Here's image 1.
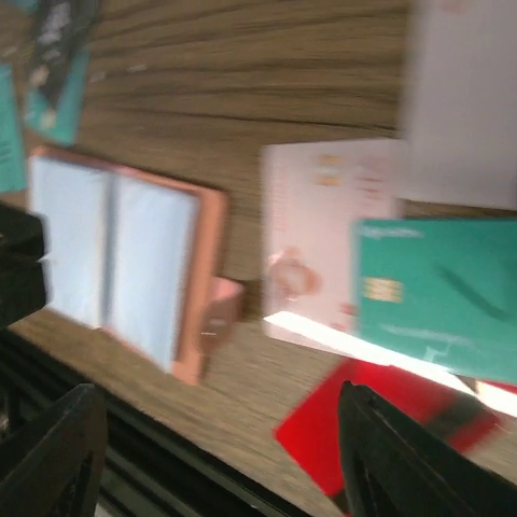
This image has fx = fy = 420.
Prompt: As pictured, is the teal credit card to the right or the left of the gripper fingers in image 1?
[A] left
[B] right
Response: B

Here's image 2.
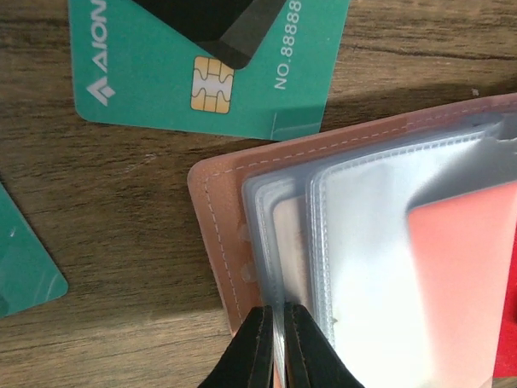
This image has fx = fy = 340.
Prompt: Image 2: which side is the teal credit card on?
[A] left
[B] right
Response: A

